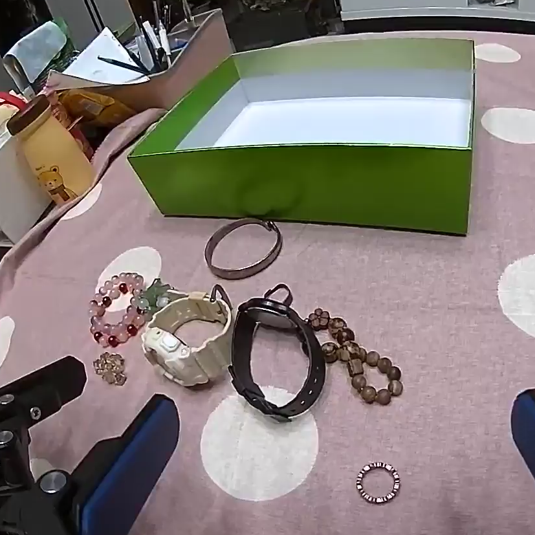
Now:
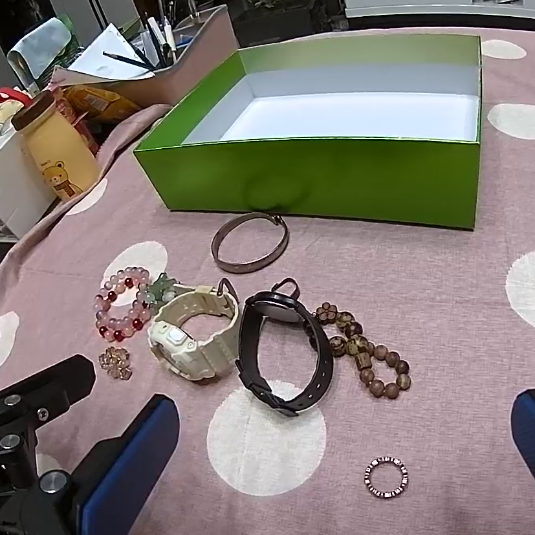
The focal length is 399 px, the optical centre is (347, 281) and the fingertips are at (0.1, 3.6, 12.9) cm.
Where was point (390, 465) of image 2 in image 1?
[382, 470]
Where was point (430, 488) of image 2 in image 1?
[422, 493]
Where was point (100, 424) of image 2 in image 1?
[95, 427]
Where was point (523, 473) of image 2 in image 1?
[515, 478]
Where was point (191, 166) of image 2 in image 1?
[184, 172]
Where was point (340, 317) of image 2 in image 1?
[332, 323]
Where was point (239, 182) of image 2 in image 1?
[232, 188]
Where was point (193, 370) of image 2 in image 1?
[187, 376]
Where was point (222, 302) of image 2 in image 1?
[215, 308]
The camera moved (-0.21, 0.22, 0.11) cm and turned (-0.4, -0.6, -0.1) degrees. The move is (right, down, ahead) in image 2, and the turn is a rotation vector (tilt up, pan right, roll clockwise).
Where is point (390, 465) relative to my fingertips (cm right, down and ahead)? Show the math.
Match in image 1: (382, 470)
Lens distortion: too large to triangulate
Depth by eye ≈ 18.9 cm
Right of the camera ≈ 2.2 cm
Down from the camera ≈ 9.4 cm
From the fingertips = (right, down, depth) - fingertips = (2.2, 9.4, 18.9) - (0.1, 3.6, 12.9) = (2.1, 5.8, 6.0) cm
Would closing now pinch that exact spot? no
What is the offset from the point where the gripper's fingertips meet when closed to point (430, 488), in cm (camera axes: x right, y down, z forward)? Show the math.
Match in image 1: (422, 493)
Lens distortion: too large to triangulate
Depth by eye ≈ 17.7 cm
Right of the camera ≈ 4.2 cm
Down from the camera ≈ 10.3 cm
From the fingertips = (right, down, depth) - fingertips = (4.2, 10.3, 17.7) - (0.1, 3.6, 12.9) = (4.1, 6.7, 4.8) cm
Would closing now pinch that exact spot? no
